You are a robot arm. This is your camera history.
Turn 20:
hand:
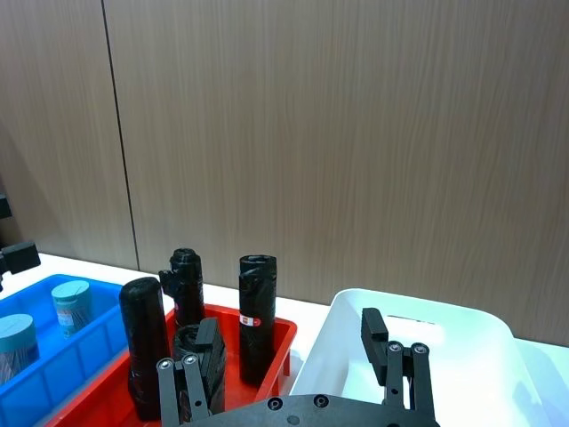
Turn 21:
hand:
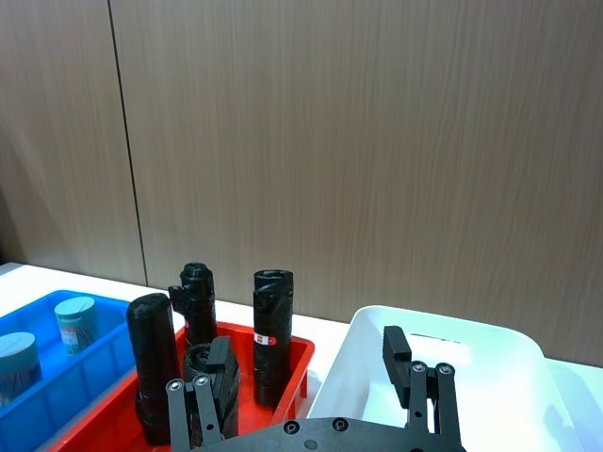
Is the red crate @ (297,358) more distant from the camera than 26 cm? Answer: yes
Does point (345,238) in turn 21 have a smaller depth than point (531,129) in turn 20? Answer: no
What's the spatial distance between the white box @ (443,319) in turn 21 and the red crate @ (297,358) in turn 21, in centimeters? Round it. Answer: around 18 cm
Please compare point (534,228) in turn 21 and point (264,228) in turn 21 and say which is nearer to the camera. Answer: point (534,228) in turn 21
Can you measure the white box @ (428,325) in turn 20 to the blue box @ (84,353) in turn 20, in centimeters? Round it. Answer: around 44 cm
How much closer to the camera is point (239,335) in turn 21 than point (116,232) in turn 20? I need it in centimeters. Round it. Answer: 25 cm
